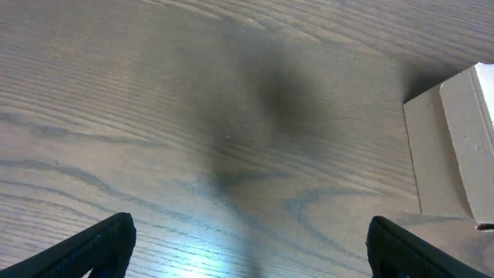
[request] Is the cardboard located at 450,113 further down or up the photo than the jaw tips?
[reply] up
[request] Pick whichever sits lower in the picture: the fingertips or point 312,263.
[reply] point 312,263
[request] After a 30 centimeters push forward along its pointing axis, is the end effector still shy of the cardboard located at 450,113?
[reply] no
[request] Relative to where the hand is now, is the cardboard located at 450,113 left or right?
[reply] right
